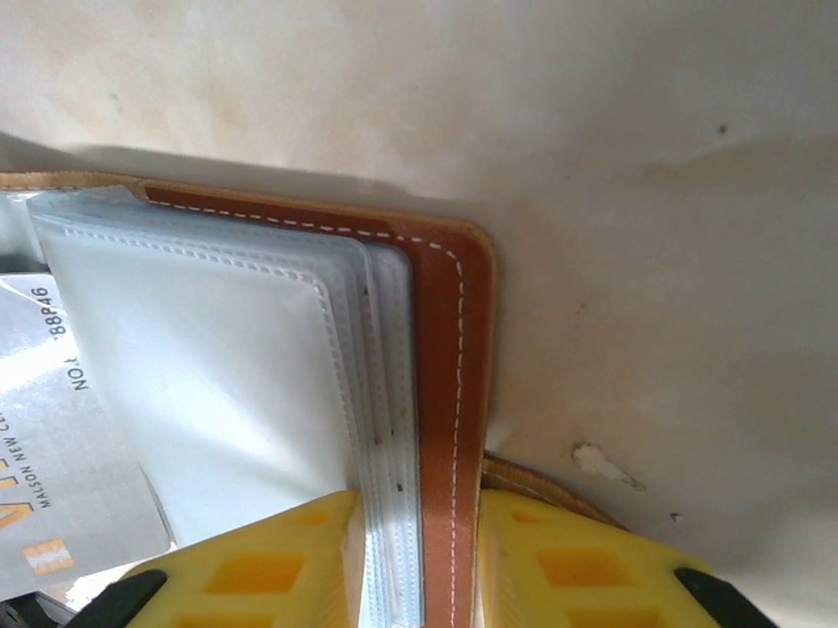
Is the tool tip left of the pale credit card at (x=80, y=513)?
No.

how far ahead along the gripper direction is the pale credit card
Around 21 mm.

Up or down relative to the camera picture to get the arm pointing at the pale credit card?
Down.

